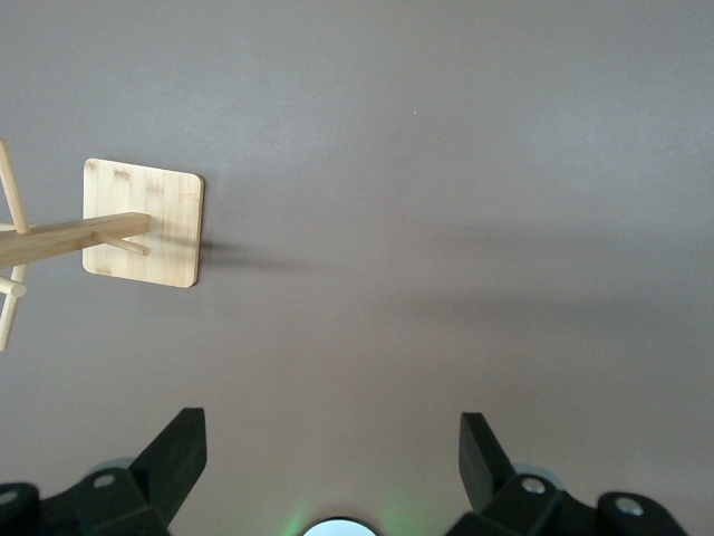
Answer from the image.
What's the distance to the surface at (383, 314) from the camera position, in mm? The surface at (383, 314) sits about 628 mm away.
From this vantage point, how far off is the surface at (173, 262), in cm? 61.1 cm from the camera.
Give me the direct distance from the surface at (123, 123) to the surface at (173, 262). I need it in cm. It's about 19.8 cm.
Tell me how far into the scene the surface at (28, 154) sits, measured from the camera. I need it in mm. It's 591 mm away.
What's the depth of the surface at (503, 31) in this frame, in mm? Close to 545 mm.
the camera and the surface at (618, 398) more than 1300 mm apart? no
